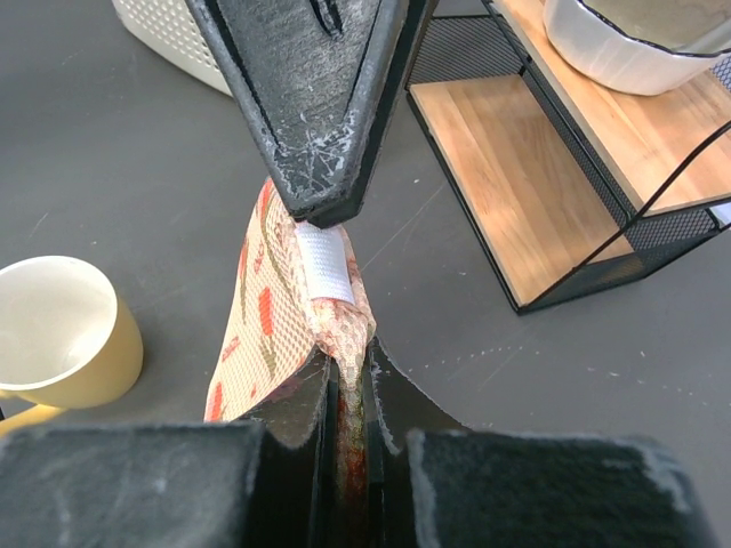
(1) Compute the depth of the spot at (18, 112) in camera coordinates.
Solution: approximately 0.429 metres
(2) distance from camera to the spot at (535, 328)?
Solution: approximately 0.417 metres
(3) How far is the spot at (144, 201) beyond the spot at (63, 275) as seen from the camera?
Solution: approximately 0.134 metres
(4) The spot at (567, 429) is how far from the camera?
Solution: approximately 0.378 metres
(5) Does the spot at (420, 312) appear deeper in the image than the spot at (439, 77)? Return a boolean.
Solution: false
